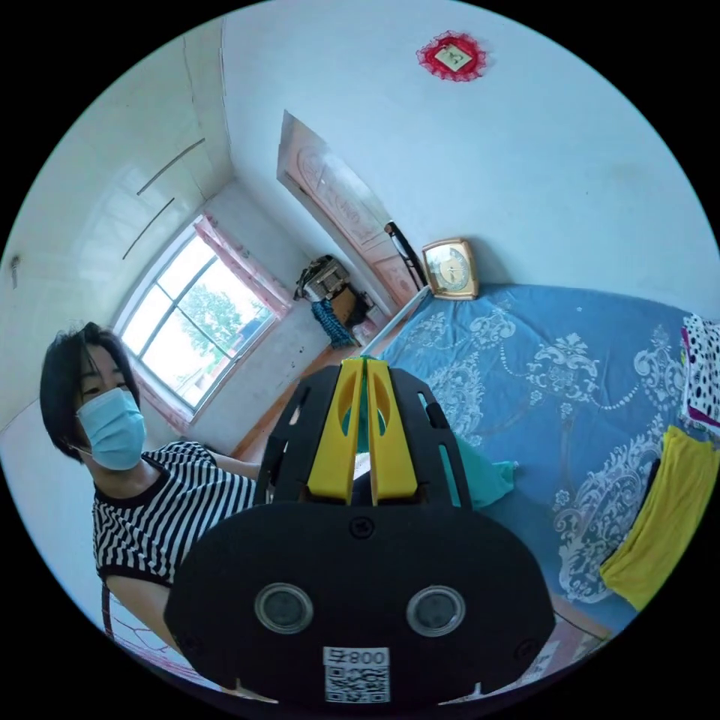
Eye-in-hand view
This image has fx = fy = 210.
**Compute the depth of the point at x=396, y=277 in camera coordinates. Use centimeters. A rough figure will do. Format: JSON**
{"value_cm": 222}

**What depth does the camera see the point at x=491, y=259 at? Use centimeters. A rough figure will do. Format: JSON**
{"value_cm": 102}

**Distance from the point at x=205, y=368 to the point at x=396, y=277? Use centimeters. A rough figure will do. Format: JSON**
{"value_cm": 373}

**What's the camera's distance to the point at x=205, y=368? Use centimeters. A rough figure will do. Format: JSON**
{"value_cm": 335}

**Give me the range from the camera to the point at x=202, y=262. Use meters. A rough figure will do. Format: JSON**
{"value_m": 2.84}

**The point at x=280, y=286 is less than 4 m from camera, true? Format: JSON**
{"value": true}

